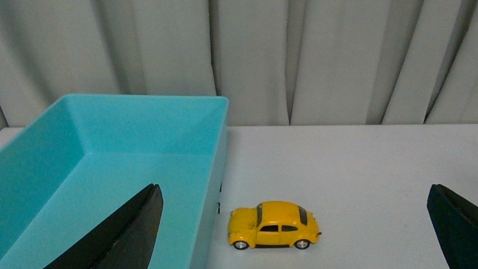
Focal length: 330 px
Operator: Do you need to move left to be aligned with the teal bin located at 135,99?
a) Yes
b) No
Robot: a
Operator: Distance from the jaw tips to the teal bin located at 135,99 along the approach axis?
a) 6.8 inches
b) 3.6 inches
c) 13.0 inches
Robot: c
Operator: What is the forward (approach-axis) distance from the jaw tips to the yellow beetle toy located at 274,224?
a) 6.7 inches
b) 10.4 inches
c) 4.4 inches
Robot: a
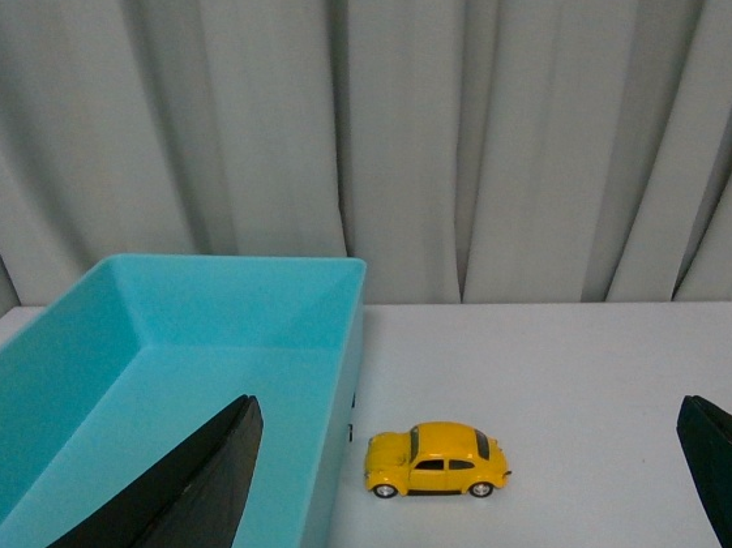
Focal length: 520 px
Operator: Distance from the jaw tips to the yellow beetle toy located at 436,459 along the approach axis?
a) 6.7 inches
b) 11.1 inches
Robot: a
